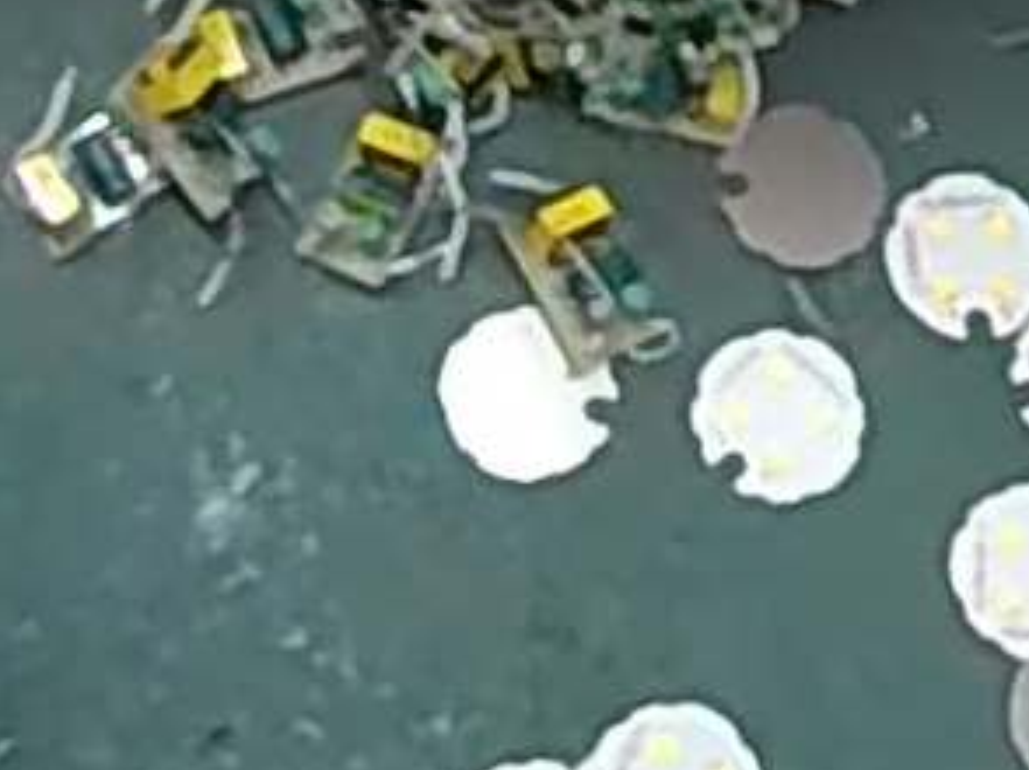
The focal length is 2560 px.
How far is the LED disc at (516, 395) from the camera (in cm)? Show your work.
Endpoints: (452, 342), (586, 463)
Physical span ~ 2.6 cm
Span in pixels = sqrt((586 - 452)**2 + (463 - 342)**2) = 181 px
Distance = focal length * physical span / span in pixels = 2560 * 2.6 / 181 = 36.8 cm
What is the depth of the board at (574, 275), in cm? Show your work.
Endpoints: (513, 174), (613, 377)
Physical span ~ 3.3 cm
Span in pixels = sqrt((613 - 513)**2 + (377 - 174)**2) = 226 px
Distance = focal length * physical span / span in pixels = 2560 * 3.3 / 226 = 37.4 cm
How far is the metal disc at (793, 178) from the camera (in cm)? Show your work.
Endpoints: (718, 188), (889, 188)
Physical span ~ 2.6 cm
Span in pixels = 889 - 718 = 171 px
Distance = focal length * physical span / span in pixels = 2560 * 2.6 / 171 = 38.9 cm
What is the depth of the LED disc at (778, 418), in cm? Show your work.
Endpoints: (778, 329), (778, 507)
Physical span ~ 2.6 cm
Span in pixels = 507 - 329 = 178 px
Distance = focal length * physical span / span in pixels = 2560 * 2.6 / 178 = 37.4 cm
